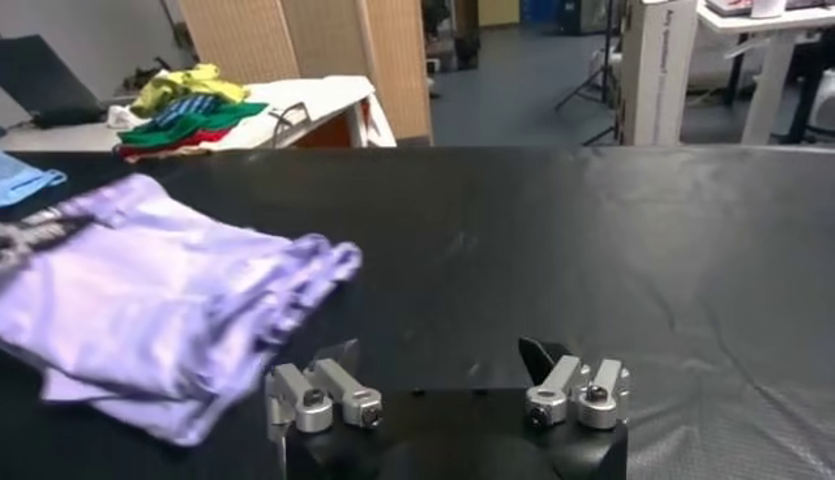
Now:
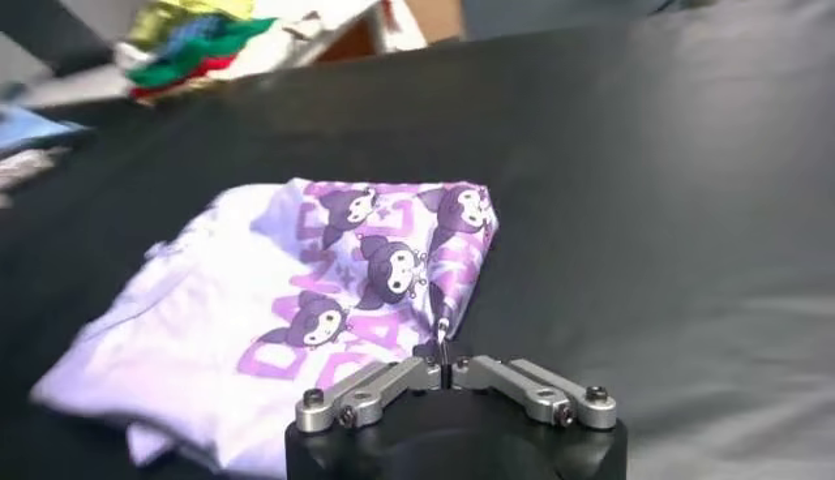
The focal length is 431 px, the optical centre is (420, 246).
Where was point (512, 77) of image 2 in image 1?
[461, 180]
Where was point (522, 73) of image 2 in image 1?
[469, 178]
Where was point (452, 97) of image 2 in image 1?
[412, 189]
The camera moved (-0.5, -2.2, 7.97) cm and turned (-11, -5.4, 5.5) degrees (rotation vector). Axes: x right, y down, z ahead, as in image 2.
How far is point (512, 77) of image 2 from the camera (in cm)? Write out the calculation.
In image 1: (461, 180)
Lens distortion: small
Without the rotation = (461, 180) rotated by (11, 5.4, -5.5) degrees = (495, 84)
Shift in x = 495 - 512 = -17 px
Pixels from centre = 495 - 420 = 75 px
Depth = (focal length * move right - pixels from centre * move ahead) / shift = (431 * (-0.5) - 75 * 7.97) / (-17) = (-215.5 - 597.75) / (-17) = -813.25 / (-17) = 47.8 cm
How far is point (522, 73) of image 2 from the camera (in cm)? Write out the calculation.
In image 1: (469, 178)
Lens distortion: small
Without the rotation = (469, 178) rotated by (11, 5.4, -5.5) degrees = (503, 81)
Shift in x = 503 - 522 = -19 px
Pixels from centre = 503 - 420 = 83 px
Depth = (focal length * move right - pixels from centre * move ahead) / shift = (431 * (-0.5) - 83 * 7.97) / (-19) = (-215.5 - 661.51) / (-19) = -877.01 / (-19) = 46.2 cm
